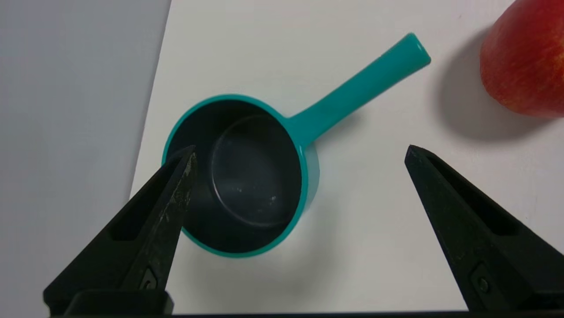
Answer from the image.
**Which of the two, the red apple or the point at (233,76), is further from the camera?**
The point at (233,76).

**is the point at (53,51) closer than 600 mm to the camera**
Yes.

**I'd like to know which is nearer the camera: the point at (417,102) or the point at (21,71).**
The point at (417,102).

